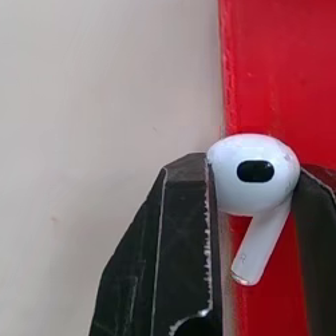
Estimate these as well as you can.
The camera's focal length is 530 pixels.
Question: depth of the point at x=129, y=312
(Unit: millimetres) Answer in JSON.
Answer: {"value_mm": 63}

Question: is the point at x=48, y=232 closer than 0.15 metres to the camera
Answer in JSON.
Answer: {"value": true}

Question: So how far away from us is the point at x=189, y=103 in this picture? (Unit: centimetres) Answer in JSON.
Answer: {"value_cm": 11.2}

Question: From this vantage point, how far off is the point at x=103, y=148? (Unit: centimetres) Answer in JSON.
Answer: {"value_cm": 11.5}

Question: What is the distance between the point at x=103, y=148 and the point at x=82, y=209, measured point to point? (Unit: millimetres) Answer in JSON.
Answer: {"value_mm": 14}

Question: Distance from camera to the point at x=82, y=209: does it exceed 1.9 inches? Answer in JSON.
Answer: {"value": true}

